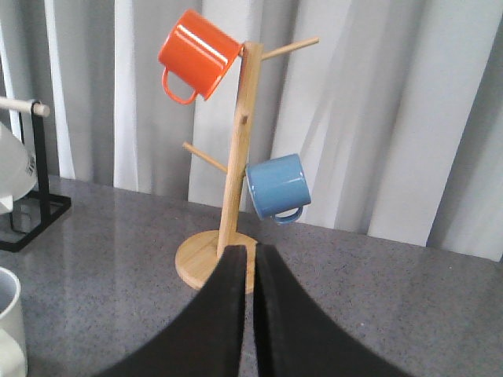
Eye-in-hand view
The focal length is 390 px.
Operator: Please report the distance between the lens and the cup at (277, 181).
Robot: roughly 46cm
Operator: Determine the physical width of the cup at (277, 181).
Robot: roughly 7cm
